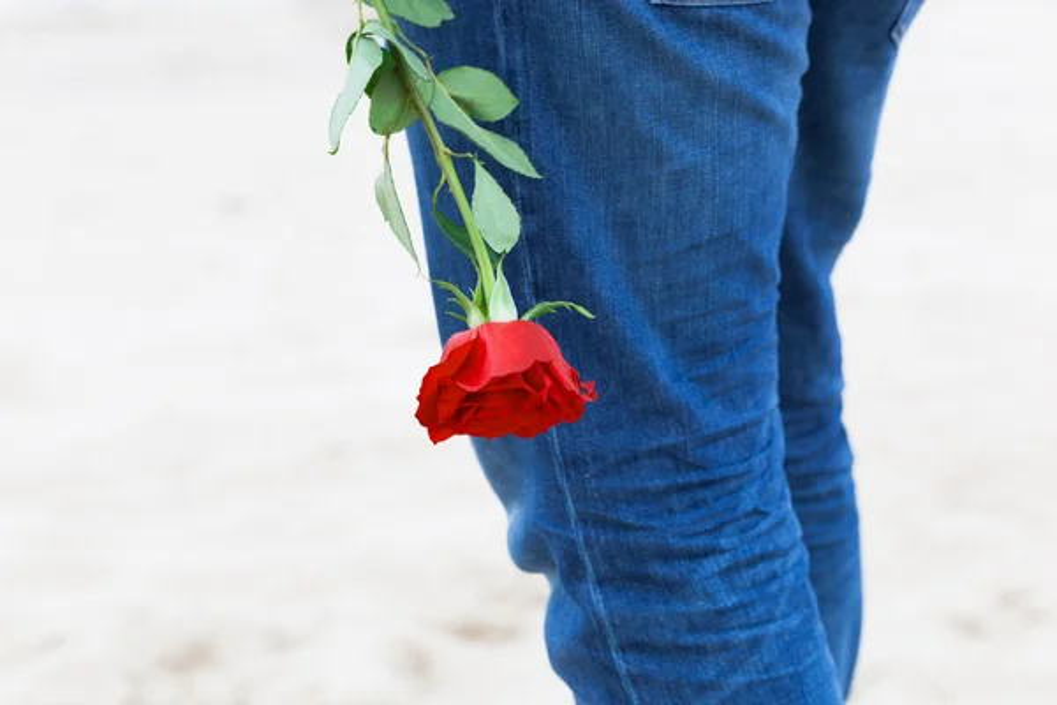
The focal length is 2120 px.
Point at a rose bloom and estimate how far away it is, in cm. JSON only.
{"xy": [501, 385], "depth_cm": 97.6}
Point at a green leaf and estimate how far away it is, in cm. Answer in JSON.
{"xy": [393, 208], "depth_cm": 103.3}
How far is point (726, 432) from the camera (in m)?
1.231
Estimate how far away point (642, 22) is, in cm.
110.6
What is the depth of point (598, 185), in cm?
115.7
